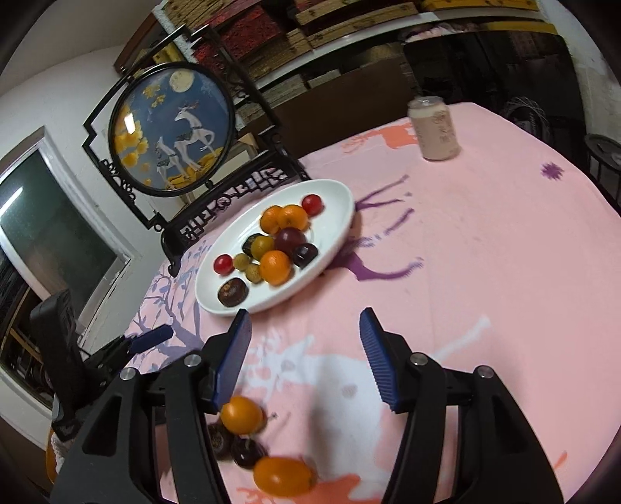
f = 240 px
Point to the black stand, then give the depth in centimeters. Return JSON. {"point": [171, 128], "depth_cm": 39.3}
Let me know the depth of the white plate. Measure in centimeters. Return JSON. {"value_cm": 31.9}
